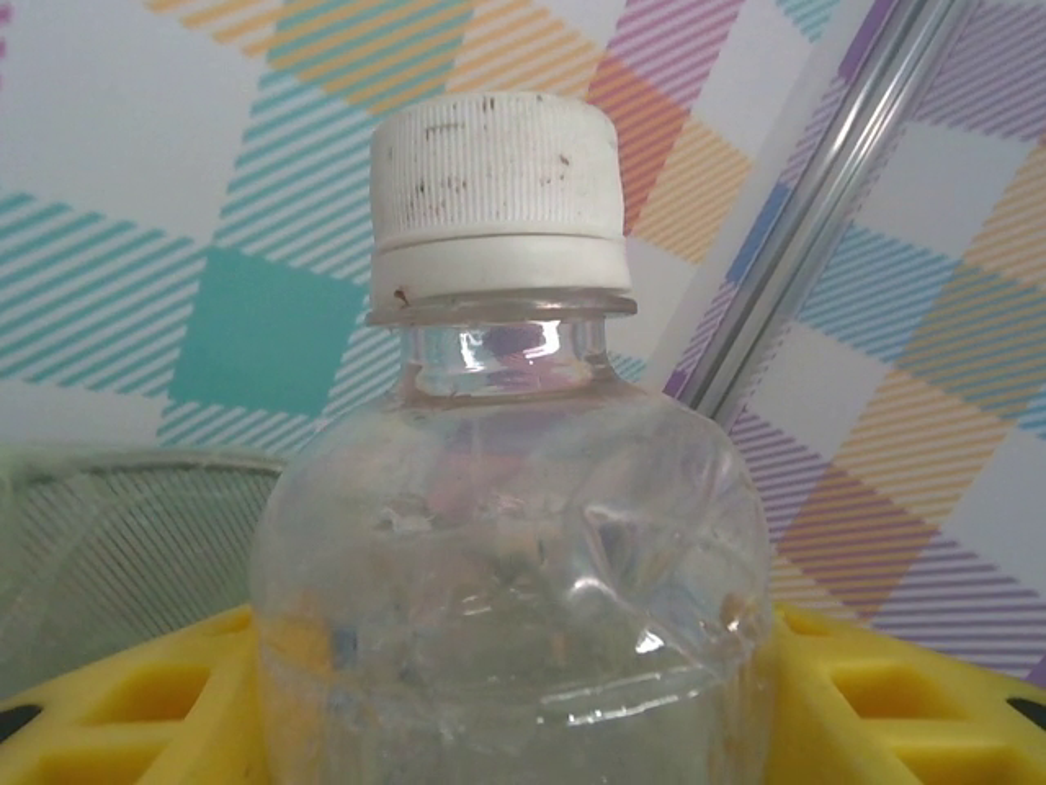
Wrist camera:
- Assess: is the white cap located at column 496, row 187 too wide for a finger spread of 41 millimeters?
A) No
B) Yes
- A
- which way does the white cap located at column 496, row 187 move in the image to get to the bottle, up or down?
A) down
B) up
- A
